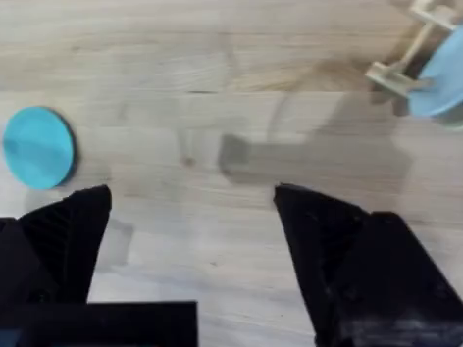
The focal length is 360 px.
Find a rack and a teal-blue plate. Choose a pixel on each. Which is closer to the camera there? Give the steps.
Rack: at (402, 75), depth ≈ 34.6 cm
Teal-blue plate: at (40, 147), depth ≈ 49.5 cm
Compare the depths: 34.6 < 49.5
Closer: rack
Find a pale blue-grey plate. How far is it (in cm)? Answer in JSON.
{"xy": [461, 64], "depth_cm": 28.5}
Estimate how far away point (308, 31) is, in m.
0.378
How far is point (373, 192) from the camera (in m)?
0.380
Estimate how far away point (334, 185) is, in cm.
39.1
